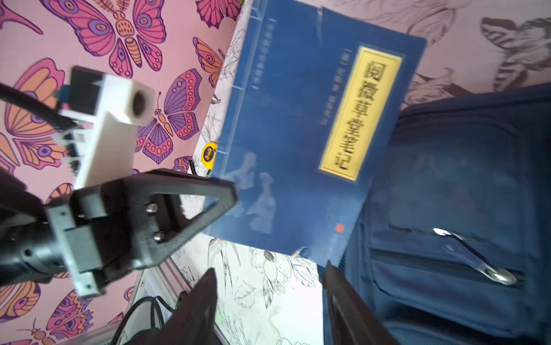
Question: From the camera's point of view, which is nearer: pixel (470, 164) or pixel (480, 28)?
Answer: Pixel (470, 164)

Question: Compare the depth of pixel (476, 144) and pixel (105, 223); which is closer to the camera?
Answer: Pixel (105, 223)

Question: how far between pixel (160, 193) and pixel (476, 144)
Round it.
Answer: 28 cm

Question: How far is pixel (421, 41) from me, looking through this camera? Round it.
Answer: 14 cm

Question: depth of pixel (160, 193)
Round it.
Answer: 16 cm

